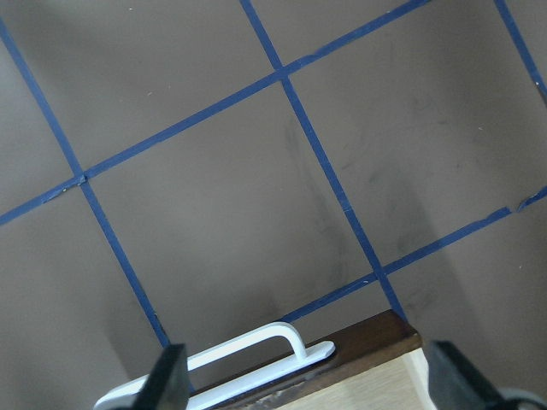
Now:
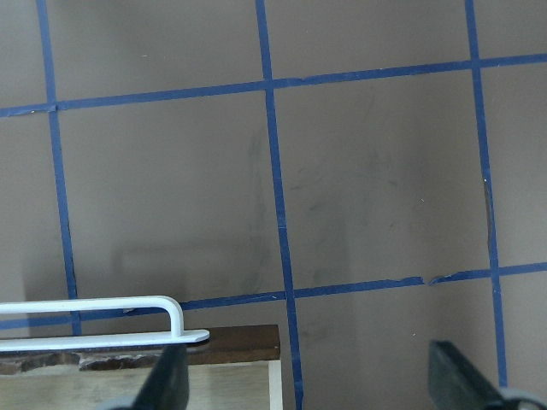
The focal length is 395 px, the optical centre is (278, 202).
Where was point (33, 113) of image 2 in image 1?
[66, 191]
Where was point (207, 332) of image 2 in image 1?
[331, 343]
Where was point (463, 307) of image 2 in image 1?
out of view
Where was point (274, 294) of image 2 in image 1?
[365, 278]
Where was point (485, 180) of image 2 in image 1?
[537, 84]
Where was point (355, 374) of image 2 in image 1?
[475, 327]
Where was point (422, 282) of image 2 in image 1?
[510, 211]
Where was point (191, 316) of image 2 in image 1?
hidden
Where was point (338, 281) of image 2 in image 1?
[424, 242]
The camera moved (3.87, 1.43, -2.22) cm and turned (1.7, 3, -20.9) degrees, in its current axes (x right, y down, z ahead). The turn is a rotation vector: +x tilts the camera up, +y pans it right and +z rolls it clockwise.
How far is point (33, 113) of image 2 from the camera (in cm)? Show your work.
Same point in image 1: (66, 191)
Lens distortion: small
Corrected for the turn = (66, 191) rotated by (-1.7, -3, 20.9) degrees = (56, 122)
Shift in x = 56 - 33 = 23 px
Pixels from centre = 56 - 278 = -222 px
Depth = (focal length × move right - pixels from centre × move ahead) / shift = (395 × 3.87 - (-222) × (-2.22)) / 23 = (1528.65 - 492.84) / 23 = 1035.81 / 23 = 45.0 cm
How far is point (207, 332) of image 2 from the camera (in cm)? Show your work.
Same point in image 1: (331, 343)
Lens distortion: small
Corrected for the turn = (331, 343) rotated by (-1.7, -3, 20.9) degrees = (255, 362)
Shift in x = 255 - 207 = 48 px
Pixels from centre = 255 - 278 = -23 px
Depth = (focal length × move right - pixels from centre × move ahead) / shift = (395 × 3.87 - (-23) × (-2.22)) / 48 = (1528.65 - 51.06) / 48 = 1477.59 / 48 = 30.8 cm
